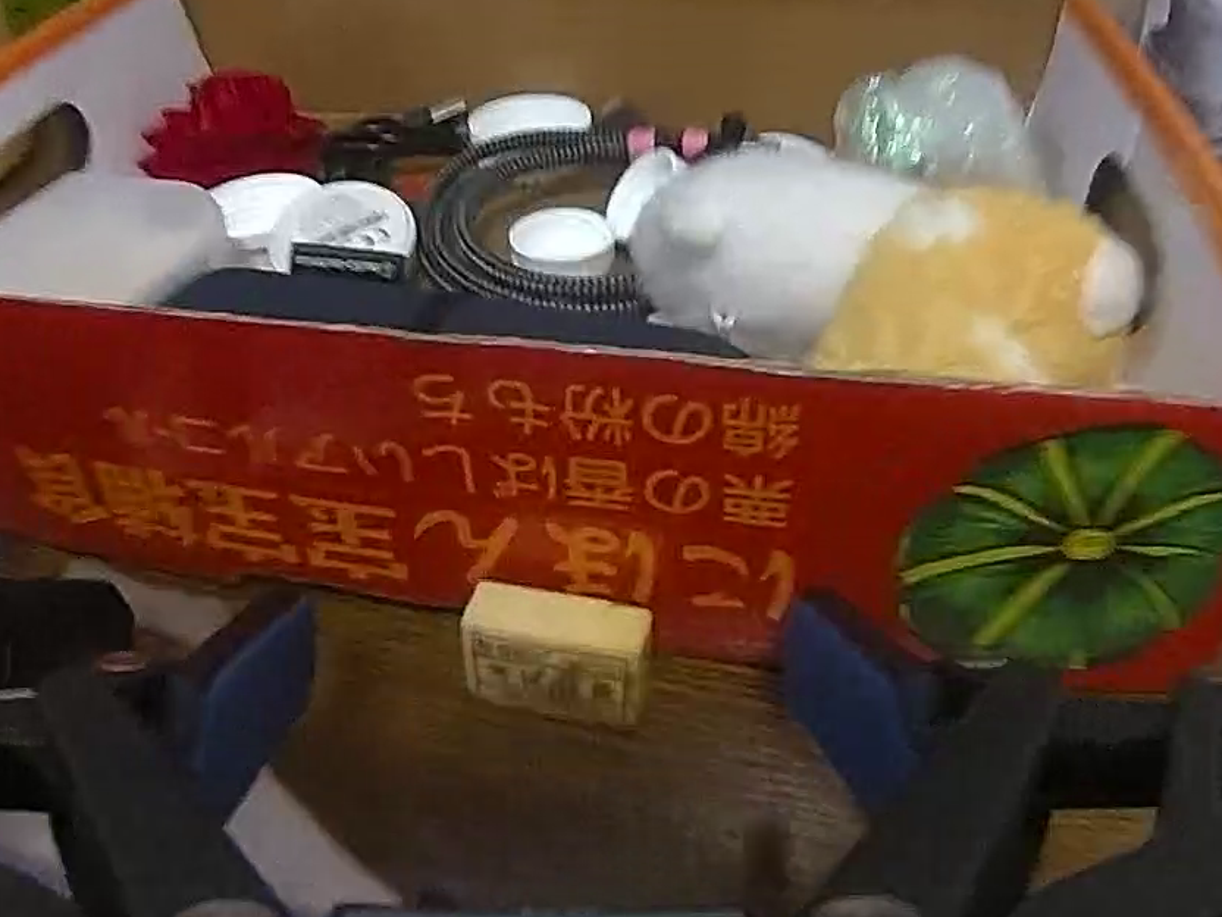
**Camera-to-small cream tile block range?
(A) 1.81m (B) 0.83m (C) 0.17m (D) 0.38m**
(C)

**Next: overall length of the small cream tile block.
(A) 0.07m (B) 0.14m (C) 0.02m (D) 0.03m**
(D)

